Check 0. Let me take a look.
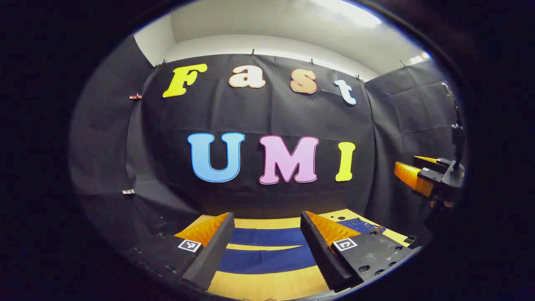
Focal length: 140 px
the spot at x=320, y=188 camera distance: 85 cm.
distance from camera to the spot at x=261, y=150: 80 cm.
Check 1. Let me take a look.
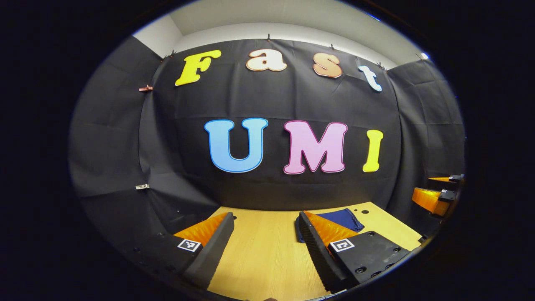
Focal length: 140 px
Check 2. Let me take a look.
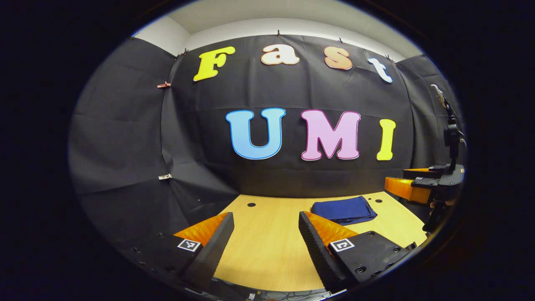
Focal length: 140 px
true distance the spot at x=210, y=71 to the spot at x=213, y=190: 98 cm.
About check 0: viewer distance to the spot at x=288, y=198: 83 cm.
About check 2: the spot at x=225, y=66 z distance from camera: 70 cm.
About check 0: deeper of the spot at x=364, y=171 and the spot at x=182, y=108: The spot at x=364, y=171.
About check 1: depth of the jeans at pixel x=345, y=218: 60 cm.
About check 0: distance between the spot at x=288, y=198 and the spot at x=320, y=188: 23 cm.
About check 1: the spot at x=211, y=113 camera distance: 69 cm.
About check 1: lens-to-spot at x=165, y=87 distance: 63 cm.
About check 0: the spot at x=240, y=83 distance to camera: 77 cm.
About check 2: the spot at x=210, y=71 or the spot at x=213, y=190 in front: The spot at x=210, y=71.
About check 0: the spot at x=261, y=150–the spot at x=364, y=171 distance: 85 cm.
